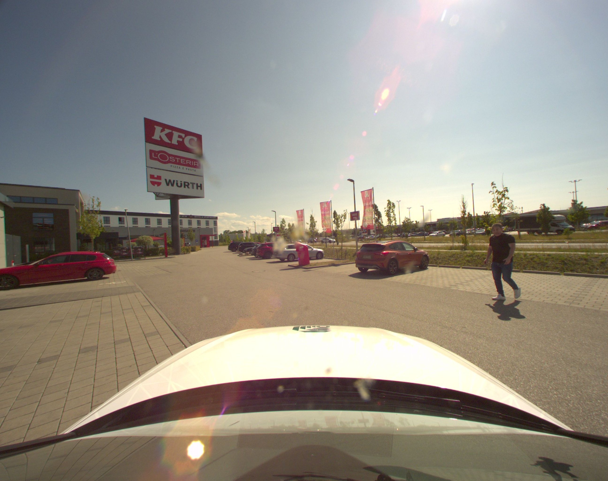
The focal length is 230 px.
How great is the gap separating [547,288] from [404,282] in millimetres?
3725

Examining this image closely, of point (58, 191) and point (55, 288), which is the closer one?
point (55, 288)

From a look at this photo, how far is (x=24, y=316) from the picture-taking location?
211 inches

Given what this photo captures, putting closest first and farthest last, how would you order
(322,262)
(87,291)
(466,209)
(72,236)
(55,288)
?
(87,291) → (55,288) → (322,262) → (466,209) → (72,236)

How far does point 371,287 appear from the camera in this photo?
7416 mm

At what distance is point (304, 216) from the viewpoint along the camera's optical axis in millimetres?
35633

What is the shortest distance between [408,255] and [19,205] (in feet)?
133

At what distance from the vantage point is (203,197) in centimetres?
3783

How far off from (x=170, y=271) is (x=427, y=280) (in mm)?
14730

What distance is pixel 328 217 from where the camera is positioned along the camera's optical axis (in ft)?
95.5

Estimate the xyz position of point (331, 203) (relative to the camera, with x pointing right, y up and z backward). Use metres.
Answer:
(2.92, 4.44, -28.88)

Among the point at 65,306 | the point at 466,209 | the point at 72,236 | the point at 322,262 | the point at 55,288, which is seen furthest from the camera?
the point at 72,236

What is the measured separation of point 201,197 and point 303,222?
1756 cm

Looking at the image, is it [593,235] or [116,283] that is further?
[593,235]

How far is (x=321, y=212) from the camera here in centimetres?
2946

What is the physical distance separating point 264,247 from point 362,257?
45.8 feet

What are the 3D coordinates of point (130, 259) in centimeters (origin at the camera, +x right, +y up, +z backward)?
(-2410, -273, -3086)

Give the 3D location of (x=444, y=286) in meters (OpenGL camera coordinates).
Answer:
(4.29, -1.48, -7.19)

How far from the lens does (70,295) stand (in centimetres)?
766

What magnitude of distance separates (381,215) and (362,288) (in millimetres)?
26554

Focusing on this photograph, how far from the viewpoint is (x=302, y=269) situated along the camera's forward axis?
12.8 metres

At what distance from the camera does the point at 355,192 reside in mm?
16970

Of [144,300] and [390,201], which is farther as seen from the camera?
[390,201]
